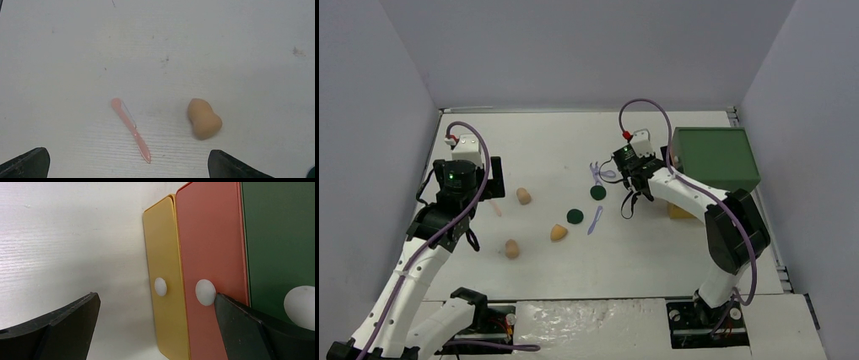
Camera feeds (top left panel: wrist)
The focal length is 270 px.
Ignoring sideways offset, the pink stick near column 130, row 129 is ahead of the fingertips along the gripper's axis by 158 millimetres.
